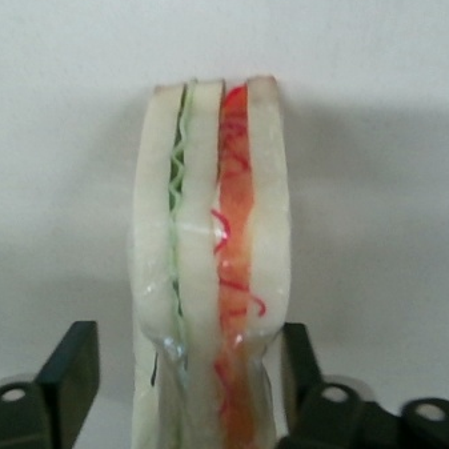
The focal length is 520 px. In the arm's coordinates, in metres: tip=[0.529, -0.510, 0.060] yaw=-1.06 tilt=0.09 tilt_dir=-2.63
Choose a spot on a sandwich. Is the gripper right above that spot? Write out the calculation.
Sandwich: at (211, 292)
Where the gripper would land: (191, 344)
Offset right in the image ≈ 0.008 m
Offset up in the image ≈ 0.028 m
Image right, in the arm's axes = (cos(yaw), sin(yaw)) = (cos(-1.06), sin(-1.06)) = (0.489, -0.872)
Image up, in the arm's axes = (-sin(yaw), cos(yaw)) = (0.872, 0.489)
Move = offset right × image right + offset up × image up = 0.008 × (0.489, -0.872) + 0.028 × (0.872, 0.489) = (0.028, 0.007) m
Goal = tip + move = (0.529, -0.510) + (0.028, 0.007) = (0.557, -0.503) m
Length of the move = √(0.028² + 0.007²) = 0.029 m
Lined up (within 0.02 m)? 0.029 ≥ 0.02, so no
